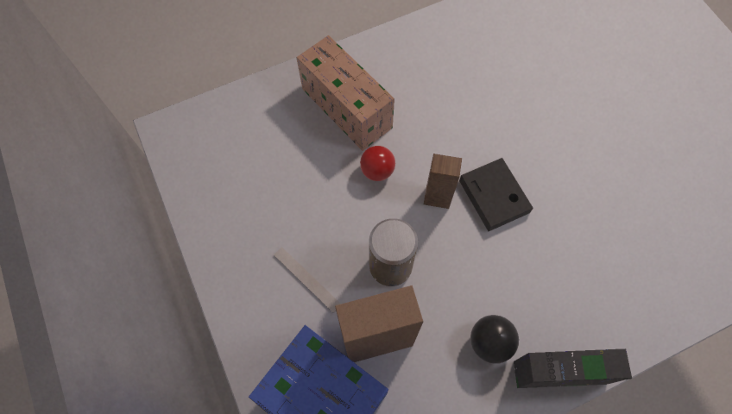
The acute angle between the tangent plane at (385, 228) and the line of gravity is 89°.
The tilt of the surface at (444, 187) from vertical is 0°.
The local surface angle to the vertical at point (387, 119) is 0°.
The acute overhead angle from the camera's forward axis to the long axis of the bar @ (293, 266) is 45°.
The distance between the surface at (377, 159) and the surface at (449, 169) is 128 mm.
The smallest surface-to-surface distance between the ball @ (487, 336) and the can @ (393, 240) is 118 mm.
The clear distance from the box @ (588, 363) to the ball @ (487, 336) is 8 mm.
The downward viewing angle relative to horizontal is 68°.
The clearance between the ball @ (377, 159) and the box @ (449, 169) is 56 mm.
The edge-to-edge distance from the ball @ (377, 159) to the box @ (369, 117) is 16 mm.
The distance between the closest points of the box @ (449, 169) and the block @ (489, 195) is 20 mm.
